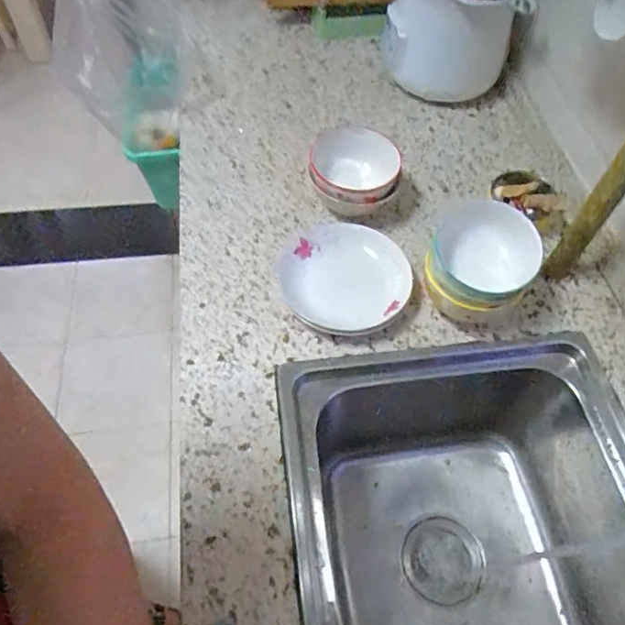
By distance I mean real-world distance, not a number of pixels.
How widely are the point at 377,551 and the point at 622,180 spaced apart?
552mm

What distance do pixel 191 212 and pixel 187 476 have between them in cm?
38.4

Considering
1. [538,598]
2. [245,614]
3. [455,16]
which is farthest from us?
[455,16]

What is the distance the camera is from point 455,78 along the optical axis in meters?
0.91

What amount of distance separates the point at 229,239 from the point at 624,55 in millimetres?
592

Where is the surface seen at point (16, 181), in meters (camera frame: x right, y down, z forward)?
(-1.163, -0.513, 2.134)

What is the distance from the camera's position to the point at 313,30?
1021mm

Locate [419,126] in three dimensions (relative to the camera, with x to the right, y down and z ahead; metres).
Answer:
(0.185, -0.320, 0.897)

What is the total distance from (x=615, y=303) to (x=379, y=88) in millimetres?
543

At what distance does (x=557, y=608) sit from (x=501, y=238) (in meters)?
0.48

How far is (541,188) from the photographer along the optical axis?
0.74 meters

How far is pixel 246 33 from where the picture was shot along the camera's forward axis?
1.03 meters

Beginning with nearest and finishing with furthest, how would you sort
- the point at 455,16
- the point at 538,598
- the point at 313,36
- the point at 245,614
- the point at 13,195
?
the point at 245,614 < the point at 538,598 < the point at 455,16 < the point at 313,36 < the point at 13,195

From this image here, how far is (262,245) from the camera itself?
0.73m

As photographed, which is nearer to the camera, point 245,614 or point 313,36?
point 245,614

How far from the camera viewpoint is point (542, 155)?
82.9cm

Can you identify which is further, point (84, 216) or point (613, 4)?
point (84, 216)

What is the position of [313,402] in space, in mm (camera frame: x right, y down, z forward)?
(2, 106, 601)

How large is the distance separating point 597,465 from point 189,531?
1.549ft

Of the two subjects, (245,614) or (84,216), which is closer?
(245,614)

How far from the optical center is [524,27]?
0.78 meters

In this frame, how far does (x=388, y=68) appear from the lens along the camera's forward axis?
928 mm

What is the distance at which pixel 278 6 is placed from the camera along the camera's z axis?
3.424 feet
